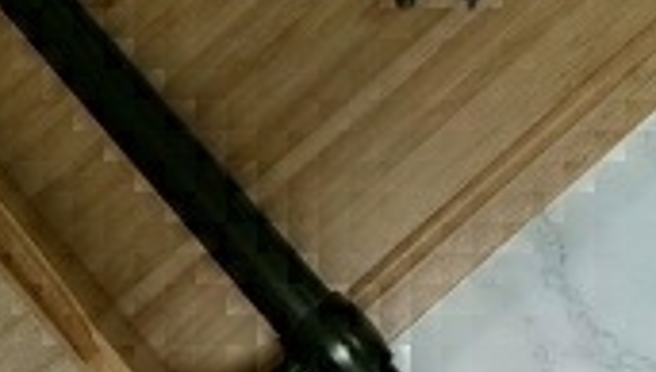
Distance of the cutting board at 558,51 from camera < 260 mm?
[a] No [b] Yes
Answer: a
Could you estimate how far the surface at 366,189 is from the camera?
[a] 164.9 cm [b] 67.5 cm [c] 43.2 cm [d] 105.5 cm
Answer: c
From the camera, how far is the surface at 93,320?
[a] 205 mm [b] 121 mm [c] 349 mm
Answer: c
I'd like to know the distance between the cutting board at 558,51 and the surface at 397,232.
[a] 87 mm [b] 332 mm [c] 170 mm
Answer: a
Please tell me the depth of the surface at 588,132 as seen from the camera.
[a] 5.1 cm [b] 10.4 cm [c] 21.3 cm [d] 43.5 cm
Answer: d
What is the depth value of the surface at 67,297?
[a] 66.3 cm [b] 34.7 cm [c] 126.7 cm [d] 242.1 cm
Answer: b
